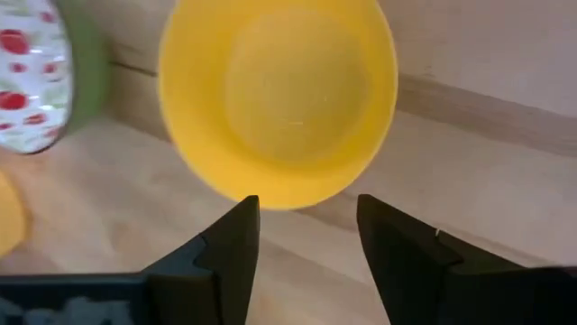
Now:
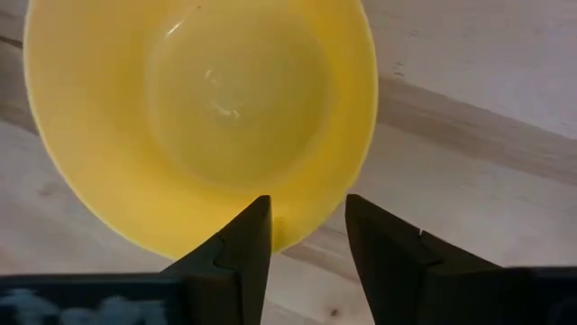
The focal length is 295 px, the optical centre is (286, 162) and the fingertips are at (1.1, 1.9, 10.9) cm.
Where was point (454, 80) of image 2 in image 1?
[477, 77]
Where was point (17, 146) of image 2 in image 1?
[138, 146]
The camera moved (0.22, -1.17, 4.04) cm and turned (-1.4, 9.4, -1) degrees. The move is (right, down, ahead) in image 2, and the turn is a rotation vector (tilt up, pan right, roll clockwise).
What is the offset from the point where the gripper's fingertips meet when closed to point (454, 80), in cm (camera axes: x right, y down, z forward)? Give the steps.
In image 1: (477, 77)
Lens distortion: small
Corrected for the turn = (477, 77) rotated by (1.4, -9.4, 1) degrees = (417, 79)
Disparity in x = 417 - 454 = -37 px
Pixels from centre = 417 - 286 = 131 px
Depth = (focal length × move right - pixels from centre × move ahead) / disparity = (295 × 0.22 - 131 × 4.04) / (-37) = (64.9 - 529.24) / (-37) = -464.34 / (-37) = 12.5 cm
Right of the camera = (x - centre x) × depth / focal length = (454 - 286) × 12.5 / 295 = 7.1 cm
Down from the camera = (y - centre y) × depth / focal length = (80 - 162) × 12.5 / 295 = -3.5 cm
From the fingertips = (right, down, depth) - fingertips = (7.1, -3.5, 12.5) - (1.1, 1.9, 10.9) = (6.0, -5.4, 1.6) cm
Would the fingertips close on that exact spot? no
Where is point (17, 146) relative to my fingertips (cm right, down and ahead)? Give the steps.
In image 1: (138, 146)
Lens distortion: small
Corrected for the turn = (138, 146) rotated by (1.4, -9.4, 1) degrees = (71, 133)
Disparity in x = 71 - 17 = 54 px
Pixels from centre = 71 - 286 = -215 px
Depth = (focal length × move right - pixels from centre × move ahead) / disparity = (295 × 0.22 - (-215) × 4.04) / 54 = (64.9 - (-868.6)) / 54 = 933.5 / 54 = 17.3 cm
Right of the camera ≈ -16.1 cm
Down from the camera ≈ -0.9 cm
From the fingertips = (right, down, depth) - fingertips = (-16.1, -0.9, 17.3) - (1.1, 1.9, 10.9) = (-17.2, -2.8, 6.4) cm
Would the fingertips close on that exact spot? no
